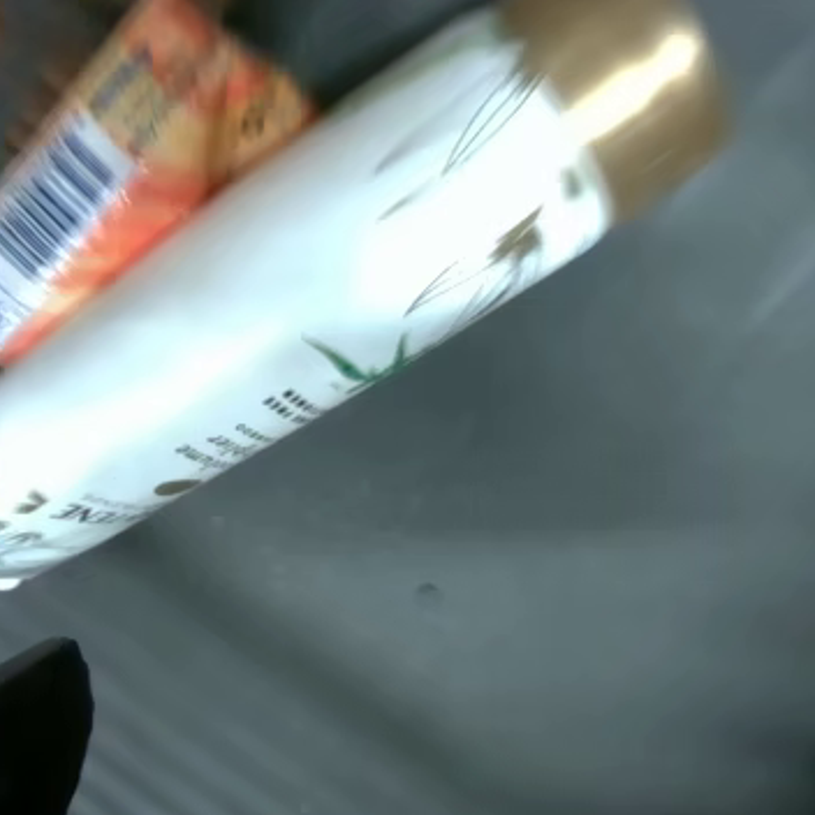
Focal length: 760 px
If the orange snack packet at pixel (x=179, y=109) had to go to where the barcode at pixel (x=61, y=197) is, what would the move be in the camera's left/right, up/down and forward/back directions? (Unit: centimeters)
left 2.2, then down 1.5, then forward 0.1
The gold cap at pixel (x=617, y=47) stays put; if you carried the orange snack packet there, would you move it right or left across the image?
right
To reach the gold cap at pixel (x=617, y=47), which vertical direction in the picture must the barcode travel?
up
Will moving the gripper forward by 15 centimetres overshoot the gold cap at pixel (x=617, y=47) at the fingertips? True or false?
True.
